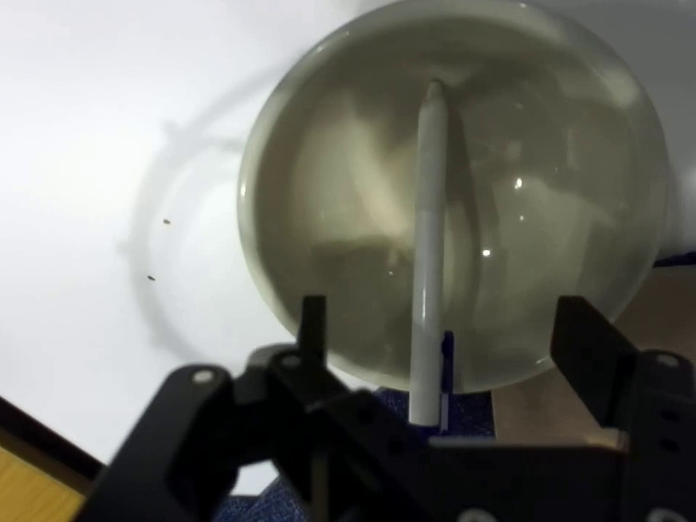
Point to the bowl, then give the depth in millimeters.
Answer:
(x=337, y=180), 184 mm
